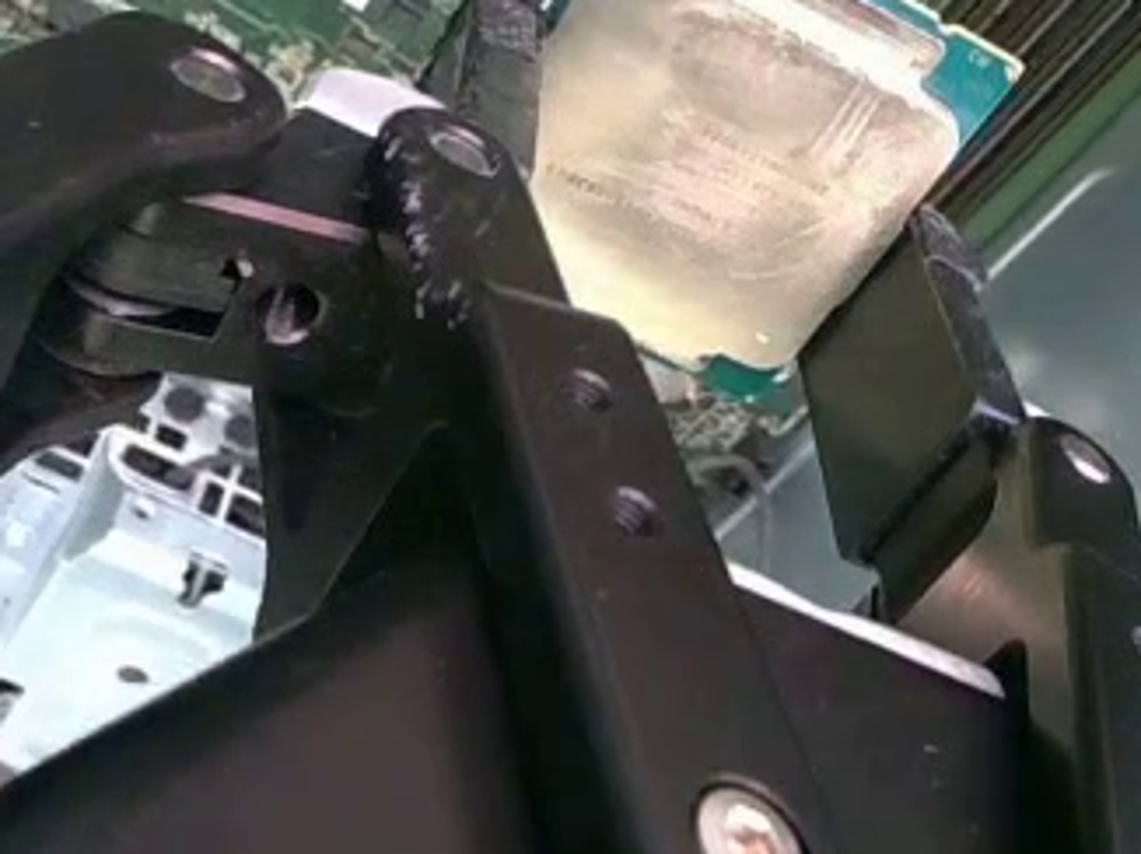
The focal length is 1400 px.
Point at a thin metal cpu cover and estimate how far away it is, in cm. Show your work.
Pixel: (750, 113)
Edge pixels: (550, 42), (889, 238)
Size in the image = √((889 - 550)² + (238 - 42)²) = 392 px
Actual size ≈ 4.1 cm
Depth = focal length × actual size / size in the image = 1400 × 4.1 / 392 = 14.6 cm
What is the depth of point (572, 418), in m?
0.08
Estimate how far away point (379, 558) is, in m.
0.09
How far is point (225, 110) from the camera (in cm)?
10.2
